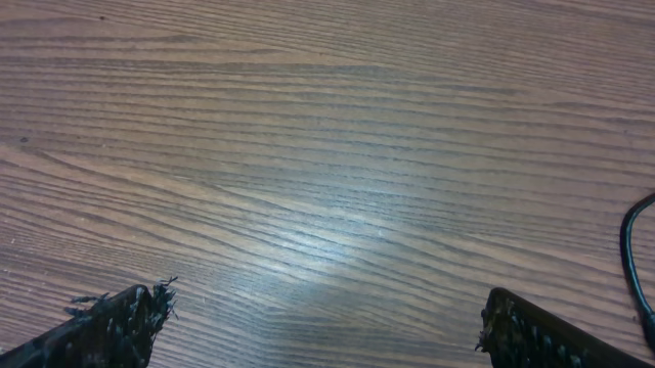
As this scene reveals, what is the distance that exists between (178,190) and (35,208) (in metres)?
0.104

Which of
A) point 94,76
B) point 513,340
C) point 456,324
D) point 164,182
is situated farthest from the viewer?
point 94,76

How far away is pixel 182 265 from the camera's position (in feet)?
0.739

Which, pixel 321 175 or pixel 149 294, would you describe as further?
pixel 321 175

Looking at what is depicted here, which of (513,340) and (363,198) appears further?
(363,198)

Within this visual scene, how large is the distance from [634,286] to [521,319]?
0.213 metres

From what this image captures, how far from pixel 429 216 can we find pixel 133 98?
243mm

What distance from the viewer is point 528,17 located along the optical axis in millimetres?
276

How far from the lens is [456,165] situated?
0.242 metres

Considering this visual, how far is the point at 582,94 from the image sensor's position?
256mm

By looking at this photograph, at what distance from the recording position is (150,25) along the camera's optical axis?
278mm

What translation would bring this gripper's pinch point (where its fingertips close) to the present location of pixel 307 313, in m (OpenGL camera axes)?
(-0.011, -0.051, -0.122)

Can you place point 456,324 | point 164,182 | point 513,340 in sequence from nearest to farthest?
1. point 513,340
2. point 456,324
3. point 164,182

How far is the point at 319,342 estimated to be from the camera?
0.694 ft

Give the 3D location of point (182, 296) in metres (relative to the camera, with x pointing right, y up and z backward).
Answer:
(-0.095, -0.076, -0.220)

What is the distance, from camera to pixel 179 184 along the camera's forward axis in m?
0.241

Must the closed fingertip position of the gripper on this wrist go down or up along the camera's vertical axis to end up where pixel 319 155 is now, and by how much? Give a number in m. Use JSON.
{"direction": "up", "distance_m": 0.054}

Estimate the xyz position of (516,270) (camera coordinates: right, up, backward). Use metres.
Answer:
(0.129, -0.059, -0.222)

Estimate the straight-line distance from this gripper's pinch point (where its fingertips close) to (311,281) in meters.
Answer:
0.131

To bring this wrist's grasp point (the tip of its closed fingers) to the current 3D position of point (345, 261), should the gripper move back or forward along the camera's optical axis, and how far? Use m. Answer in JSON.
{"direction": "forward", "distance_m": 0.130}

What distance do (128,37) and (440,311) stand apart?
1.056ft

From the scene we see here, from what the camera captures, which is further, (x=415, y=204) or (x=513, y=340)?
(x=415, y=204)

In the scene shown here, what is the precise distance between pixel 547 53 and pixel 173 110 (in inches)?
11.88

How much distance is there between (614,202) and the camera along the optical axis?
233 mm

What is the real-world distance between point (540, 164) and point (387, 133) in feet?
0.375

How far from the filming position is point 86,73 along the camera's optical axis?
0.876ft

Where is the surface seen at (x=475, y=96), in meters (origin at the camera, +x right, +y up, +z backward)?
(0.117, 0.067, -0.257)
